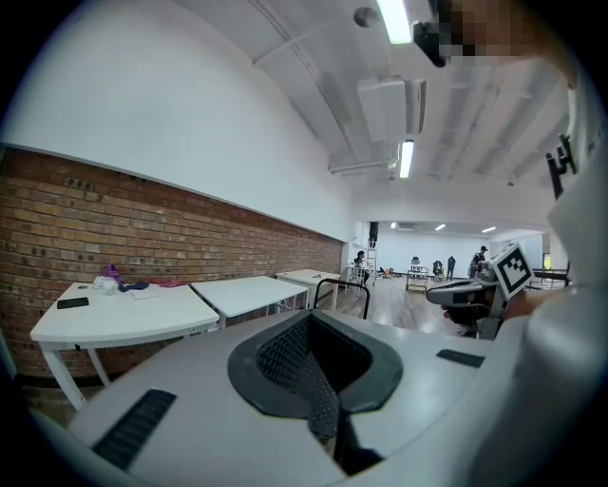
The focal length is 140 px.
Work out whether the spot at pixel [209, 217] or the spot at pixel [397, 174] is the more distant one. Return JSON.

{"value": "spot at pixel [397, 174]"}

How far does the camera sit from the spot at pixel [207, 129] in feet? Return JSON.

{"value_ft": 2.5}

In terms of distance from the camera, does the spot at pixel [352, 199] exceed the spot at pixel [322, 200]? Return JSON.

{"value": true}

